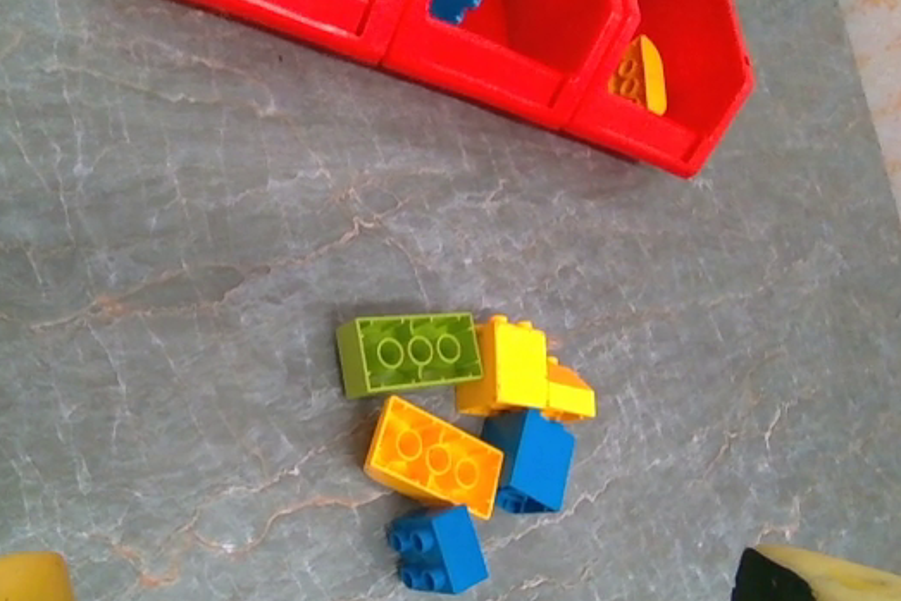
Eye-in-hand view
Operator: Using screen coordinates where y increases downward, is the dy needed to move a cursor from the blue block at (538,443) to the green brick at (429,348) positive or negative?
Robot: negative
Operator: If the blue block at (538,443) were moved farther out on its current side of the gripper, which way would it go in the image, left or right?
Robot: right
